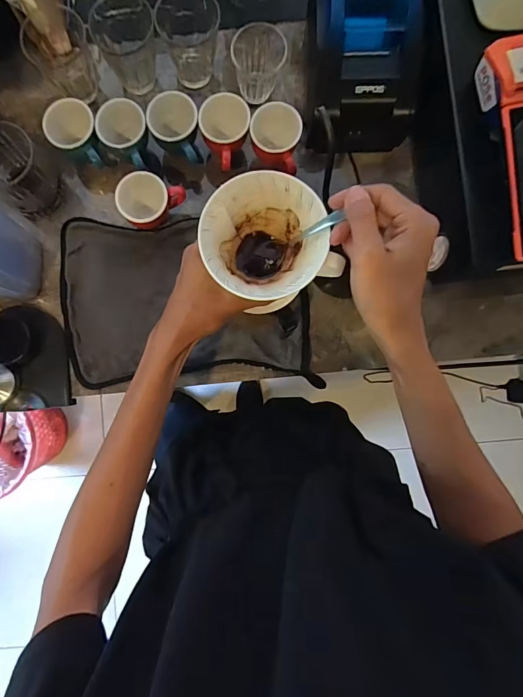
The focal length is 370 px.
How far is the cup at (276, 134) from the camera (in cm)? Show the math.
Edge pixels: (276, 101), (276, 170)
Physical span ≈ 8.7 cm
Span in the image = 170 − 101 = 69 px
Depth = focal length × physical span ÷ span in the image = 370 × 8.7 ÷ 69 = 46.7 cm
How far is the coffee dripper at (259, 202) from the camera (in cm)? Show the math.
Edge pixels: (262, 170), (262, 312)
Physical span ≈ 14.0 cm
Span in the image = 312 − 170 = 142 px
Depth = focal length × physical span ÷ span in the image = 370 × 14.0 ÷ 142 = 36.5 cm
